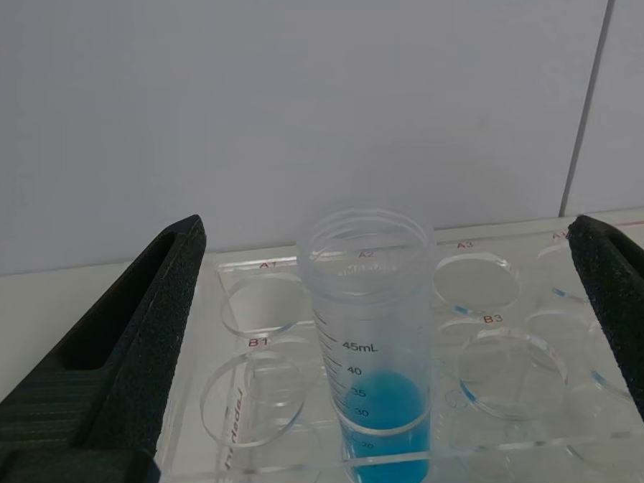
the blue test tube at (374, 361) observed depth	10.5 centimetres
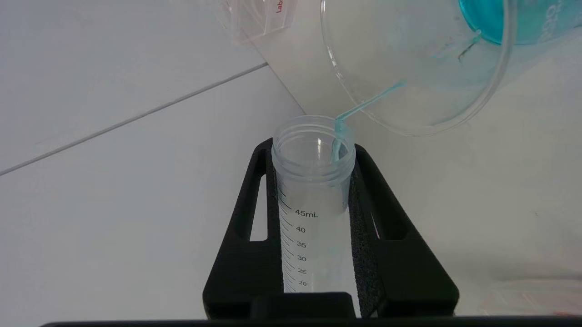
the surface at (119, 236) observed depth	31.7 centimetres
